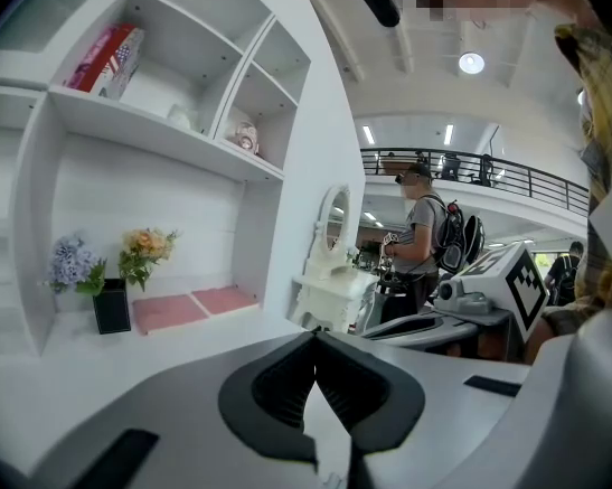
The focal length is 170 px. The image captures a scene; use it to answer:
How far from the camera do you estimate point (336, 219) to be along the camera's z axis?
1.564 meters

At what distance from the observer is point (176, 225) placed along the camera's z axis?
1.688 feet

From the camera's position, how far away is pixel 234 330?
17.48 inches

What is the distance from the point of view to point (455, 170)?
2971mm

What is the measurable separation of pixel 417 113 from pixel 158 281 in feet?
18.201

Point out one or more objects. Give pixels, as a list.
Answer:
- backpack (452, 241)

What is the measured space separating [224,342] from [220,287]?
0.362 metres

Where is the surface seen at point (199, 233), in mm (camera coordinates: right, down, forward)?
(-409, -46, 595)

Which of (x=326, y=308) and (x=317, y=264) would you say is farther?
(x=317, y=264)

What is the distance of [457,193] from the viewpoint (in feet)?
8.630

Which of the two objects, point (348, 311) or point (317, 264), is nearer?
point (348, 311)

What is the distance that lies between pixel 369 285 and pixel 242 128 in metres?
1.370

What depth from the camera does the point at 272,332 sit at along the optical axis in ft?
1.576

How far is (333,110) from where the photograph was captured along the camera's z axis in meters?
1.231

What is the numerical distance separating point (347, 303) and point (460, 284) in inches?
35.07

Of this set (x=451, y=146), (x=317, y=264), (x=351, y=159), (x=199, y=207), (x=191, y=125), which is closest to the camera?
(x=191, y=125)

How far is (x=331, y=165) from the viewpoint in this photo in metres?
1.351

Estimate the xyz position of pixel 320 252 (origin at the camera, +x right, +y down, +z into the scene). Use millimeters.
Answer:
(114, 62, 1328)
